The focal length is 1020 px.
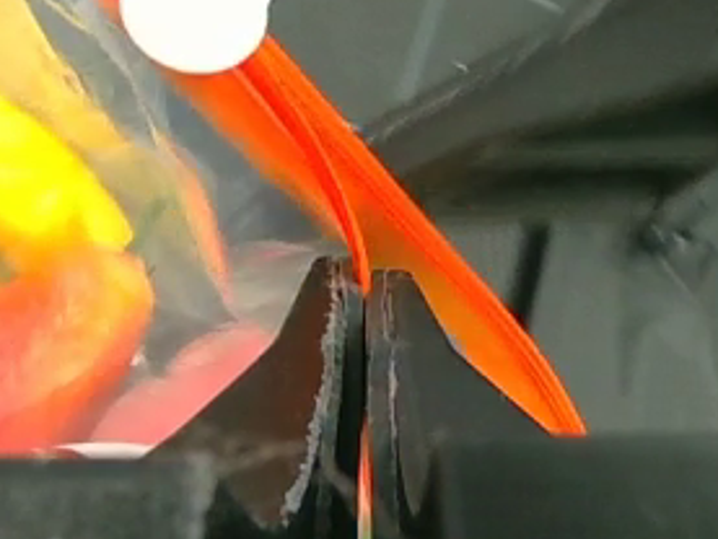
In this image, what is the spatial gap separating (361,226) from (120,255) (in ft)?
0.132

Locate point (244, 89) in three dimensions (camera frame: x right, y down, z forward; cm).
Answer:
(-1.3, -2.1, 11.8)

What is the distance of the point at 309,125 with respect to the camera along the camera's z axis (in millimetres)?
123

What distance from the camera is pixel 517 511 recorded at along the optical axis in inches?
1.34

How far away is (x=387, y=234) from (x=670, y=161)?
55mm

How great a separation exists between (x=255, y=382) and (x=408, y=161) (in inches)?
1.89

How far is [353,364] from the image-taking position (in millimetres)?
103

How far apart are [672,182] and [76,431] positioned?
10.5 centimetres

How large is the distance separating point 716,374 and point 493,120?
1.235 ft

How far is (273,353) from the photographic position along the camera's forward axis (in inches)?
4.07

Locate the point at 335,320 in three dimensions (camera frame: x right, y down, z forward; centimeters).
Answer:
(-0.3, 0.5, 11.3)

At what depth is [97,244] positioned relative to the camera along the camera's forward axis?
0.504 feet

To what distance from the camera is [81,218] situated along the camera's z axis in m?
0.153

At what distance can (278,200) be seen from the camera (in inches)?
5.41

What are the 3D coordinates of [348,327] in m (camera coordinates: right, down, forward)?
(-0.001, 0.006, 0.112)

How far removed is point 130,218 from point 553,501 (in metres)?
0.126

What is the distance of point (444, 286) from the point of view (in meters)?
0.141

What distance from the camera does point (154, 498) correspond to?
34 mm
